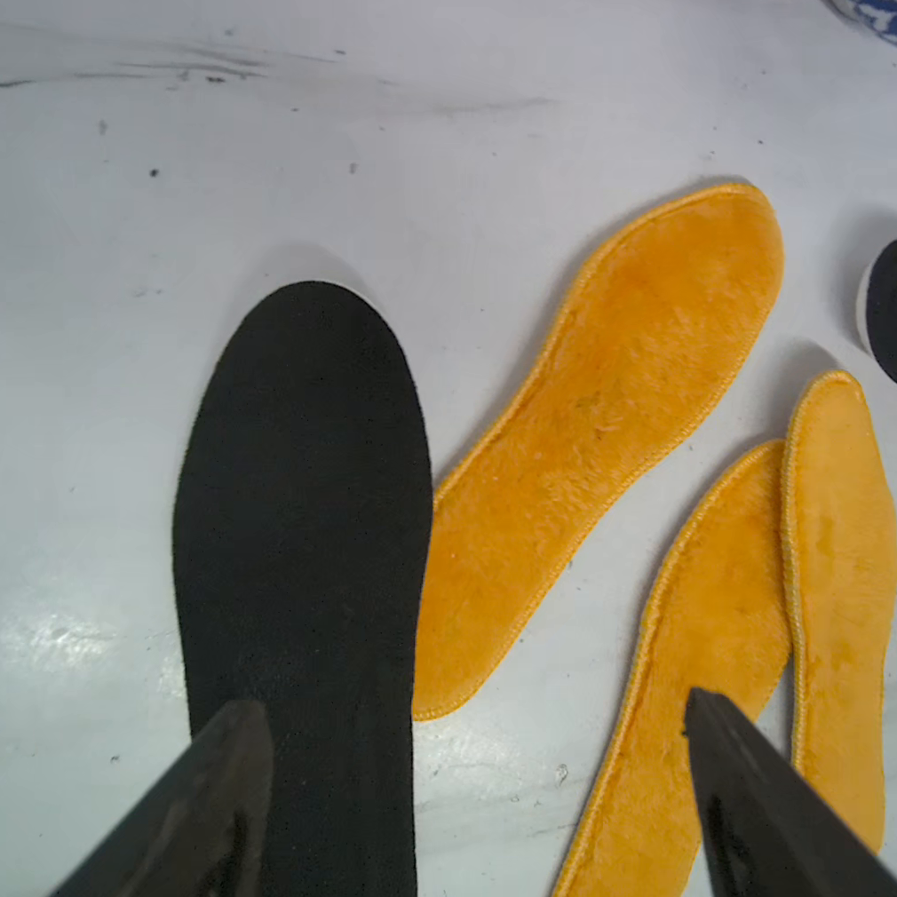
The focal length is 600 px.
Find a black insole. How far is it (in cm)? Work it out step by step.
Location: (305, 485)
Edge pixels: (175, 593), (419, 602)
Size in the image = √((419 − 175)² + (602 − 593)²) = 244 px
Physical size ≈ 7.6 cm
Depth = focal length × physical size / size in the image = 600 × 7.6 / 244 = 18.7 cm
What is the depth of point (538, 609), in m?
0.232
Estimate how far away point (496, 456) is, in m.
0.216
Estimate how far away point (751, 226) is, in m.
0.245
